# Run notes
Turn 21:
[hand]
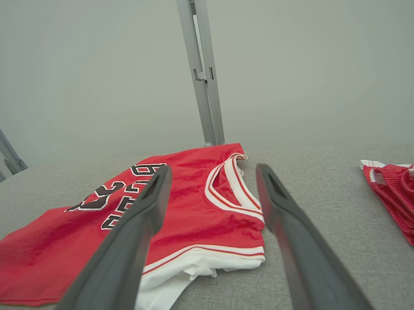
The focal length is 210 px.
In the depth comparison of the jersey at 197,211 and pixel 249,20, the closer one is the jersey at 197,211.
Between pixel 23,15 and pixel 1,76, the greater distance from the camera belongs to pixel 1,76.
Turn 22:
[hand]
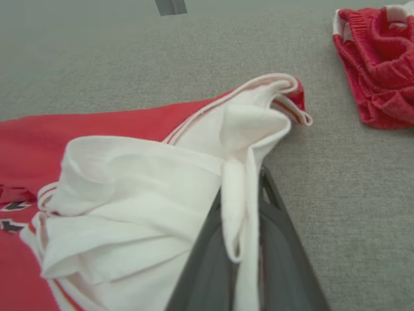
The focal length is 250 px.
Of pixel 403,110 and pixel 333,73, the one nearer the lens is pixel 403,110.
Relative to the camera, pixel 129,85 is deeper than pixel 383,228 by 118 mm.
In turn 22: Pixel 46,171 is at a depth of 182 mm.
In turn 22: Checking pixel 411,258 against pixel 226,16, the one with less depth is pixel 411,258.
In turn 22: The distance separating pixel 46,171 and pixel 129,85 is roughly 104 mm.
